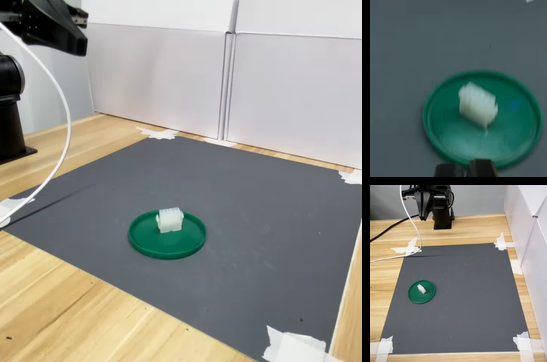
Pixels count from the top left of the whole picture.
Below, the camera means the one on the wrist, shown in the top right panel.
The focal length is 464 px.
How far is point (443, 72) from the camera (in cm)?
38.4
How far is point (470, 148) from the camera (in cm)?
33.1
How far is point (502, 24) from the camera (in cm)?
42.0
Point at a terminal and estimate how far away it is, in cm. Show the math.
Location: (478, 103)
Edge pixels: (458, 93), (495, 116)
Size in pixels = √((495 − 458)² + (116 − 93)²) = 44 px
Real size ≈ 3.2 cm
Depth = focal length × real size ÷ size in pixels = 464 × 3.2 ÷ 44 = 33.7 cm
